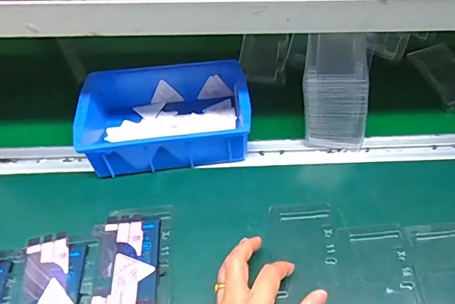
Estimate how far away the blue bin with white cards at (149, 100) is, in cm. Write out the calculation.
Endpoints: (72, 127), (251, 111)
Actual span ~ 23.0 cm
Span in the image = sqrt((251 - 72)**2 + (127 - 111)**2) = 180 px
Focal length ~ 420 px
Depth = focal length * actual span / span in the image = 420 * 23.0 / 180 = 53.7 cm
